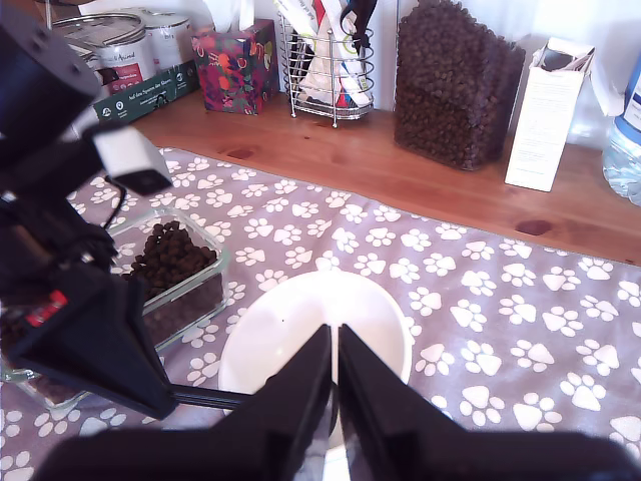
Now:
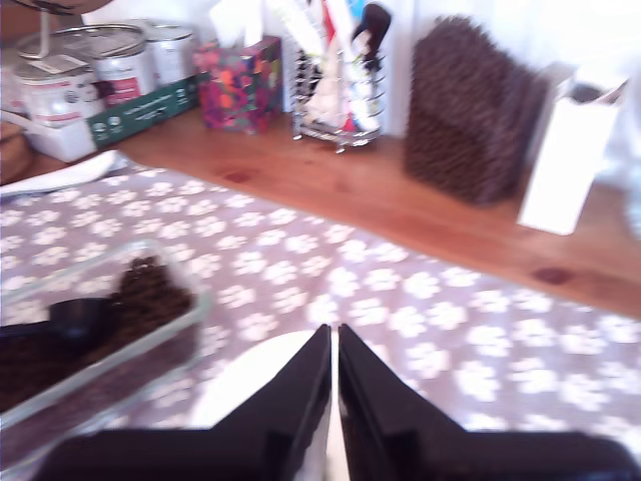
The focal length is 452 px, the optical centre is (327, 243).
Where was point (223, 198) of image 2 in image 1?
[228, 173]
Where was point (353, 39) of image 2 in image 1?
[341, 19]
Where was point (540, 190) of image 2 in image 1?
[520, 152]
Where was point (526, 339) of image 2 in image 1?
[510, 280]
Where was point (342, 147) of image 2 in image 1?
[336, 122]
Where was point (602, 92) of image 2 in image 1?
[571, 59]
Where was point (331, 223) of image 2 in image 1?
[329, 191]
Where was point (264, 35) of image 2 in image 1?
[256, 19]
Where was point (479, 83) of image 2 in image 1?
[461, 55]
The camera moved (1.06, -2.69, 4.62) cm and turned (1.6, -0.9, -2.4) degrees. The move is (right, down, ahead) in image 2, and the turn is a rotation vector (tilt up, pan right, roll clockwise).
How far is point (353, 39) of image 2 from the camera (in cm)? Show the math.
Same point in image 1: (341, 19)
Lens distortion: small
Corrected for the turn = (341, 19) rotated by (-1.6, 0.9, 2.4) degrees = (357, 35)
Disparity in x = 357 - 353 = 4 px, too small to triangulate
Estimated depth ≈ 56.5 cm
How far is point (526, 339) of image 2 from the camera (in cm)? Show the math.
Same point in image 1: (510, 280)
Lens distortion: small
Corrected for the turn = (510, 280) rotated by (-1.6, 0.9, 2.4) degrees = (517, 301)
Disparity in y = 301 - 339 = -38 px
Pixels from centre = 301 - 243 = 58 px
Depth = (focal length · move down - pixels from centre · move ahead) / disparity = (452 · (-2.69) - 58 · 4.62) / (-38) = (-1215.88 - 267.96) / (-38) = -1483.84 / (-38) = 39.0 cm
